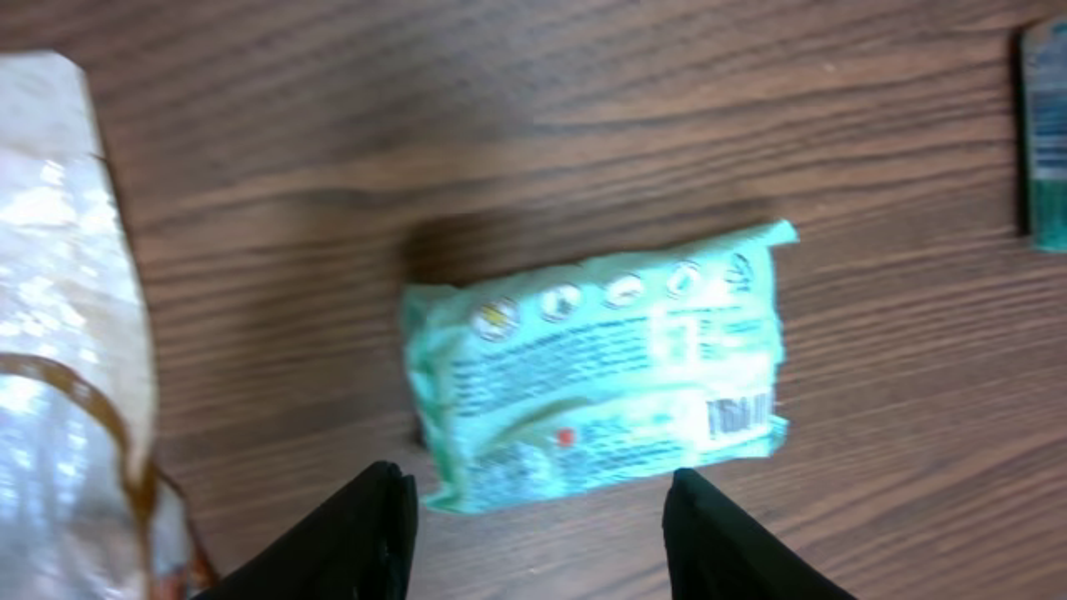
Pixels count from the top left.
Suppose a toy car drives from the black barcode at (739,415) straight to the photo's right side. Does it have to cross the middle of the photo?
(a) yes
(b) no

b

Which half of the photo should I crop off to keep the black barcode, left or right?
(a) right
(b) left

b

